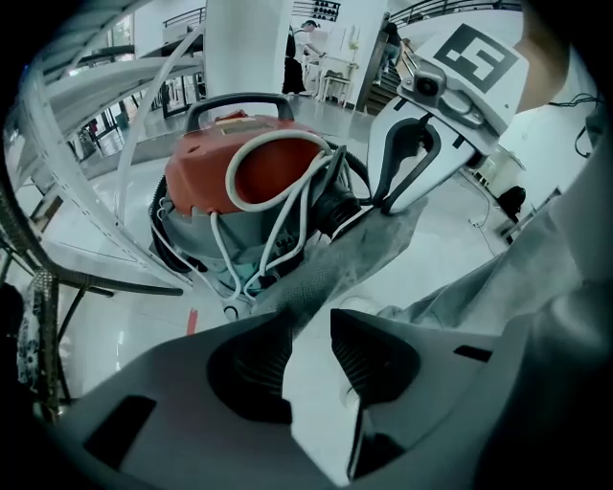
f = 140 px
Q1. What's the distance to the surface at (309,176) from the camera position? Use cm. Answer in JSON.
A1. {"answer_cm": 13.1}

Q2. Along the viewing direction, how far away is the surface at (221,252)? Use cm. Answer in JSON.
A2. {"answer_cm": 15.2}

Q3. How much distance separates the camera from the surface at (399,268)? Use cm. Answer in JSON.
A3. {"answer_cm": 53.1}

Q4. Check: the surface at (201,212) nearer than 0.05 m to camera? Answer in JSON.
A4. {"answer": false}

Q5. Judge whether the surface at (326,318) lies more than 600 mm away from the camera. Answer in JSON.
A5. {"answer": false}

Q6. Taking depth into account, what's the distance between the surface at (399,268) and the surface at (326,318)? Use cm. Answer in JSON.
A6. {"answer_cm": 36.3}

